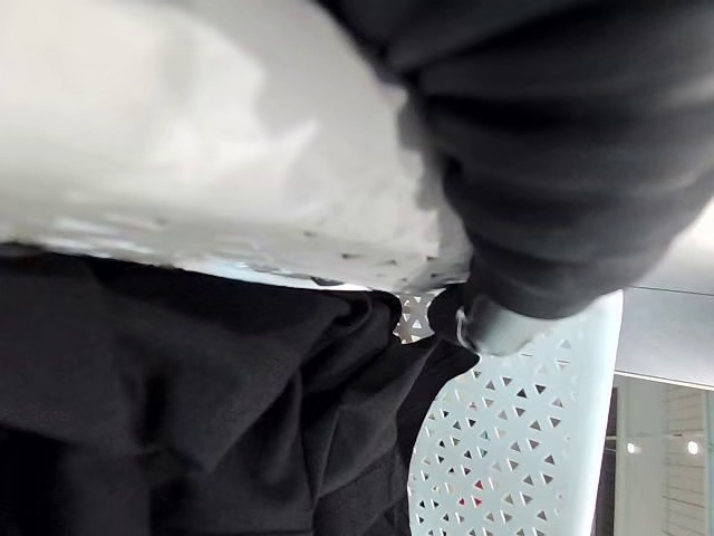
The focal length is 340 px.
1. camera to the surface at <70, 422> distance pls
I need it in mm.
60 millimeters
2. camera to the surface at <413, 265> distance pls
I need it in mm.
89 millimeters
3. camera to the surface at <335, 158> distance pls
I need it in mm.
62 millimeters
